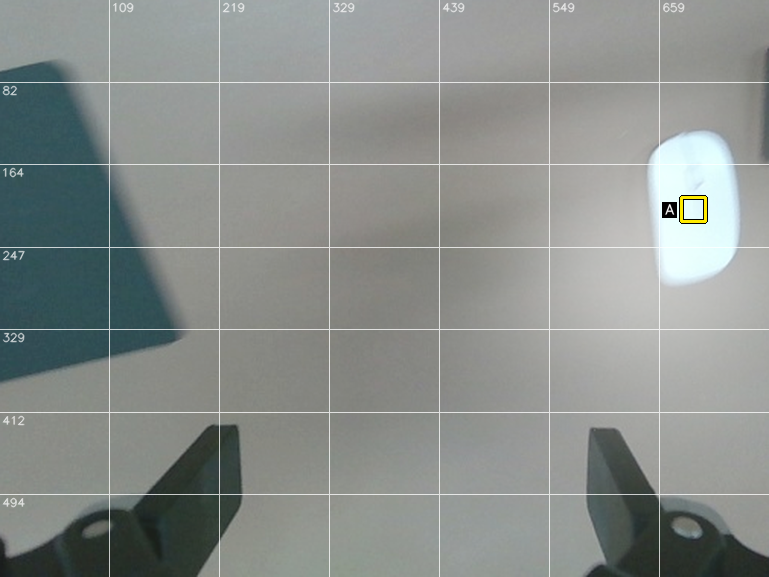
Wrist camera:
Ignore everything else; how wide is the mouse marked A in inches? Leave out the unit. 2.5
